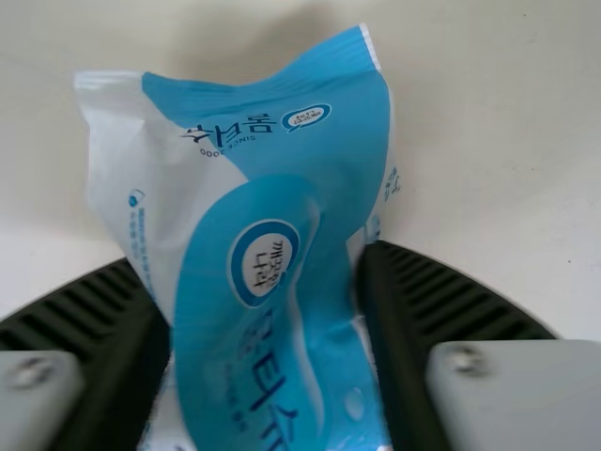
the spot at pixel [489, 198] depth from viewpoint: 0.137 m
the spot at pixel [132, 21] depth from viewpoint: 0.121 m
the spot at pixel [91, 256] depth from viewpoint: 0.142 m
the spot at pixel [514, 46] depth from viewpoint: 0.124 m
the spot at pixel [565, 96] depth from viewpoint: 0.128 m
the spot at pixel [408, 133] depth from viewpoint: 0.131 m
